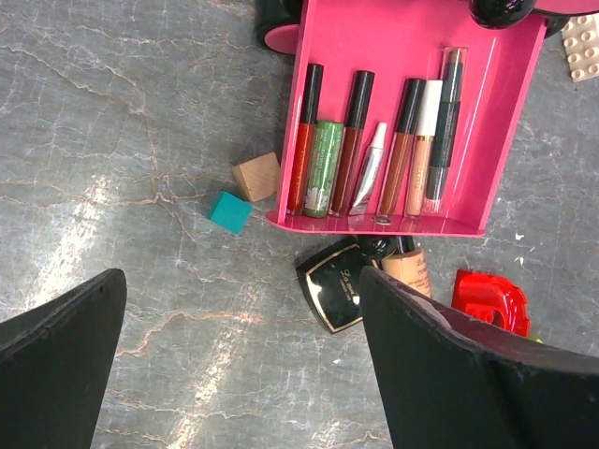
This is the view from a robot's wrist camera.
Suppose you drive the end effector forward by 93 millimeters. Would you still come up short of the teal cube at (229, 212)? Yes or no?
Yes.

How far must I translate sideways so my jaws align with the beige bottle at (406, 264), in mm? Reply in plain English.
Maybe 136 millimeters right.

distance left right from fingers to the teal cube at (229, 212), in mm? Reply in plain English.
Maybe 9 millimeters left.

Would the beige bottle at (406, 264) remain out ahead of the end effector after it moves 210 millimeters forward? Yes or no?
No.

How far across, left or right, is the wooden cube at (257, 172) from the jaws, in mm? Reply in plain English.
Maybe 12 millimeters right.

tcp to the wooden cube at (257, 172) along the approach axis, how far
Report lengths in mm. Reply in plain English.
That'd be 143 millimeters.

